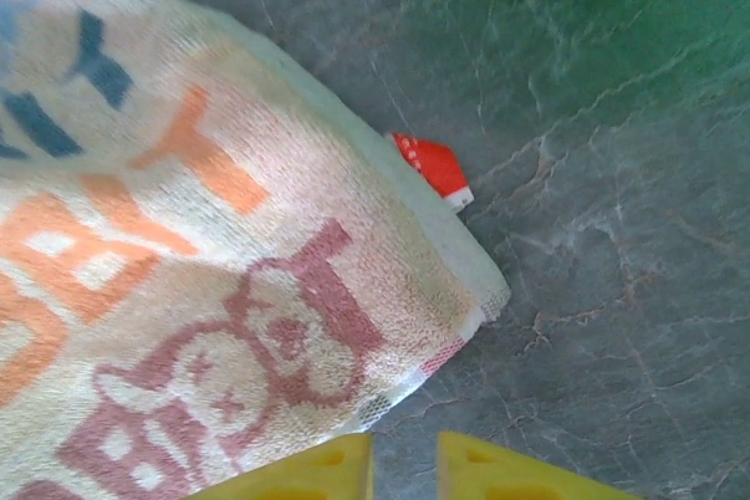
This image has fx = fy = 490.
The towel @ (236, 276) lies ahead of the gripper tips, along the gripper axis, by 67 mm.
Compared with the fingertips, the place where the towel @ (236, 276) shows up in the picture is higher.
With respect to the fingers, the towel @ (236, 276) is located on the left.
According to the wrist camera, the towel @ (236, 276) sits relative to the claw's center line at 5 mm up.
